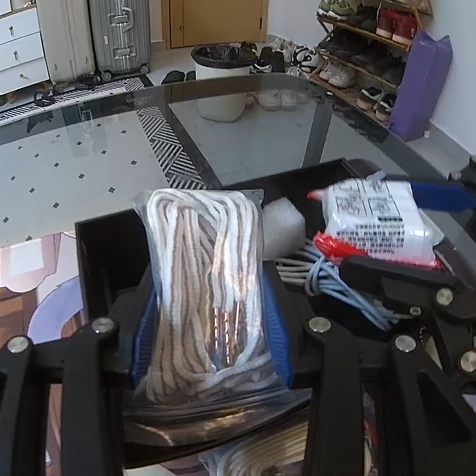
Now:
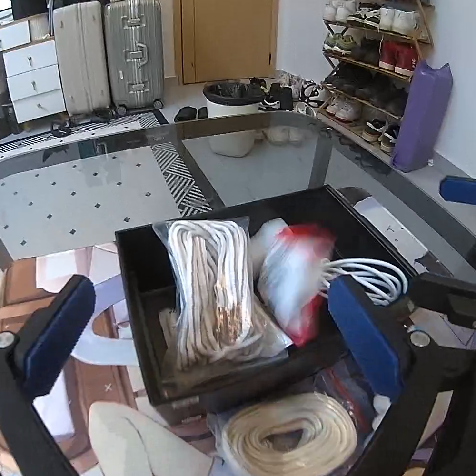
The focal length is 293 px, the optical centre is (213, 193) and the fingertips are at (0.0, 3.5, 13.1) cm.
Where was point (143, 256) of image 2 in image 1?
[113, 249]
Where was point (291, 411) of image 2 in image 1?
[301, 440]
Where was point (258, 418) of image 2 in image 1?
[261, 450]
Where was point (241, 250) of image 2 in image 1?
[249, 227]
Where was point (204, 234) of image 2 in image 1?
[197, 206]
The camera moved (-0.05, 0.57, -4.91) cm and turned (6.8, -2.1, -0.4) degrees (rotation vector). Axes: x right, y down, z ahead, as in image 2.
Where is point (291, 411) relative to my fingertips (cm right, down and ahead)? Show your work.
Match in image 1: (301, 440)
Lens distortion: too large to triangulate
Depth by eye: about 13.5 cm
Right of the camera: about 4.7 cm
Down from the camera: about 13.1 cm
From the fingertips = (right, down, depth) - fingertips = (4.7, 13.1, 13.5) - (0.0, 3.5, 13.1) = (4.7, 9.6, 0.4) cm
Between the fingers? no
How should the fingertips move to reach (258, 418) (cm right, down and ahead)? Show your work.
Match in image 1: (261, 450)
Lens distortion: too large to triangulate
Depth by eye: about 13.3 cm
Right of the camera: about 2.7 cm
Down from the camera: about 13.2 cm
From the fingertips = (right, down, depth) - fingertips = (2.7, 13.2, 13.3) - (0.0, 3.5, 13.1) = (2.7, 9.7, 0.2) cm
Between the fingers? no
